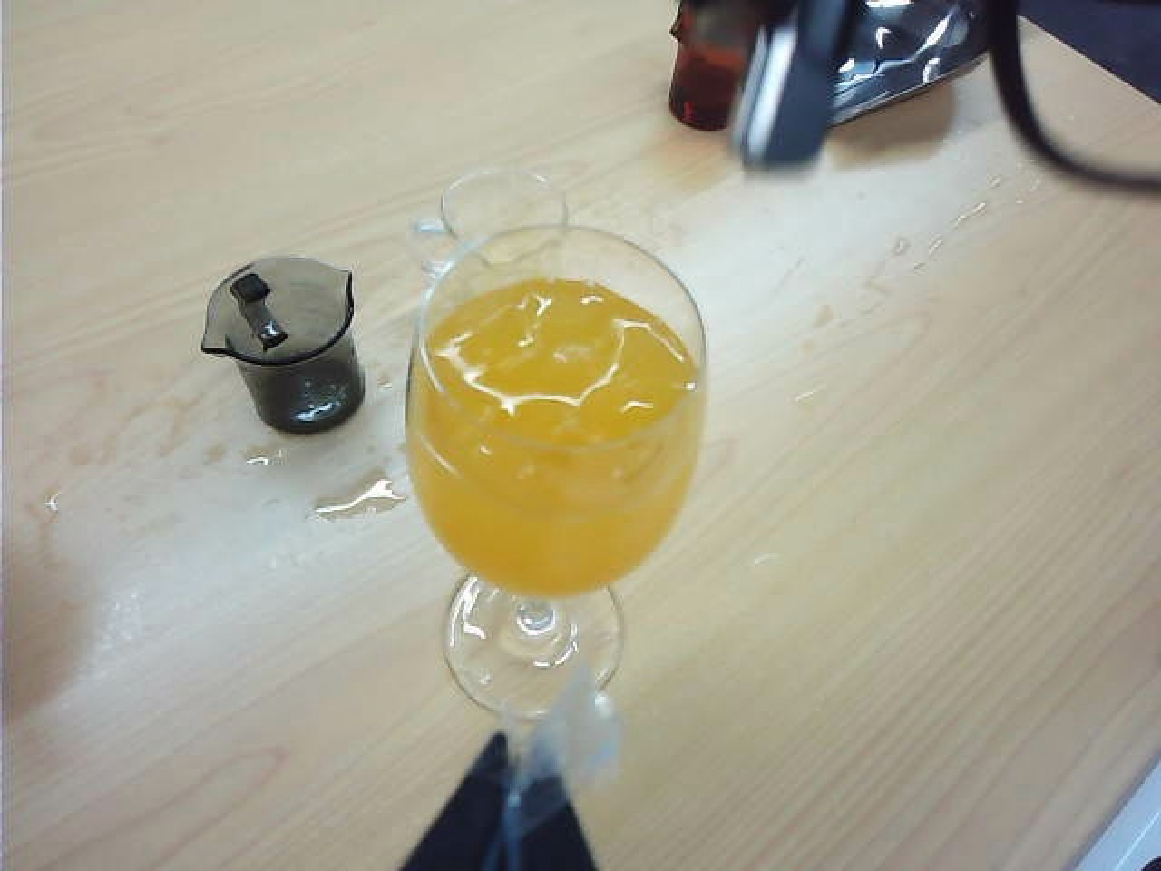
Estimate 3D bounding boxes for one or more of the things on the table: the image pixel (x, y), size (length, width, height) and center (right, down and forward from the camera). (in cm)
- clear glass cup: [541, 528], [7.1, 7.0, 19.7], [-1.2, 3.3, 26.5] cm
- black glass cup: [285, 323], [6.1, 5.9, 6.1], [-13.1, -3.9, 38.0] cm

